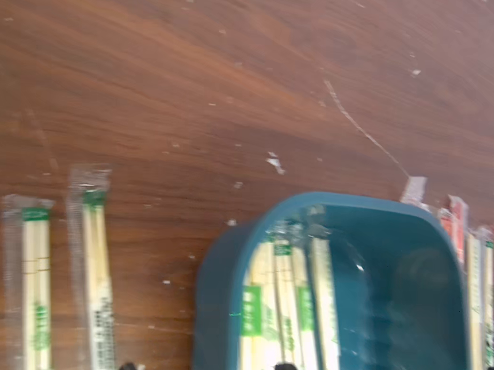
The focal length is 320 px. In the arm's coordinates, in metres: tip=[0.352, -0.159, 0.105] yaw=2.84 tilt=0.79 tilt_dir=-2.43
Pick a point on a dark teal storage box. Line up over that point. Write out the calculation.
Dark teal storage box: pixel (399, 280)
Going straight down, the gripper lands at: (128, 315)
Gap right in the image: about 0.179 m
Gap up in the image: about 0.012 m
Image right, in the arm's axes = (cos(yaw), sin(yaw)) = (cos(2.84), sin(2.84)) = (-0.955, 0.297)
Image up, in the arm's axes = (-sin(yaw), cos(yaw)) = (-0.297, -0.955)
Move = gap right * image right + gap up * image up = 0.179 * (-0.955, 0.297) + 0.012 * (-0.297, -0.955) = (-0.175, 0.042) m
Goal = tip + move = (0.352, -0.159) + (-0.175, 0.042) = (0.177, -0.117) m
Length of the move = sqrt((-0.175)^2 + 0.042^2) = 0.180 m
Lined up to begin with (within 0.02 m)? 0.180 >= 0.02, so no
